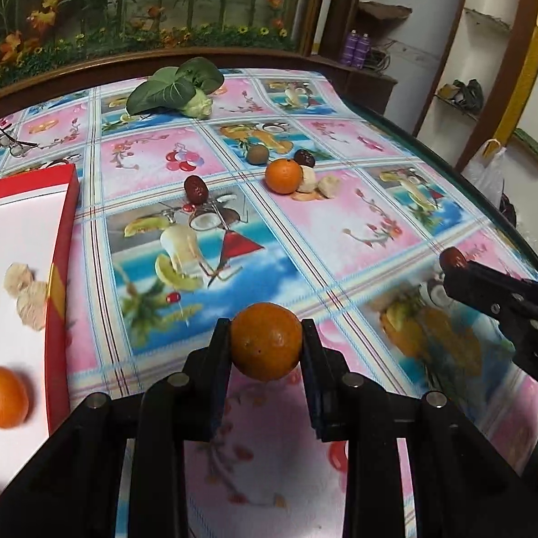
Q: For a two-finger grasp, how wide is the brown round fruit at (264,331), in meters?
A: 0.028 m
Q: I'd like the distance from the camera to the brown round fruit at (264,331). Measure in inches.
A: 4.1 in
